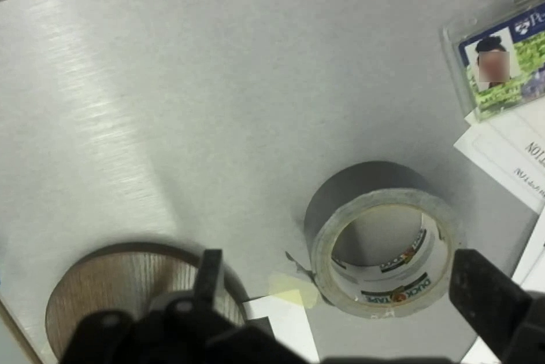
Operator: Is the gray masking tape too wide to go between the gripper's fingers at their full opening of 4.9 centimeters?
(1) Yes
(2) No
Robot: (1)
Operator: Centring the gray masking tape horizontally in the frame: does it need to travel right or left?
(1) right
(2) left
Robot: (2)
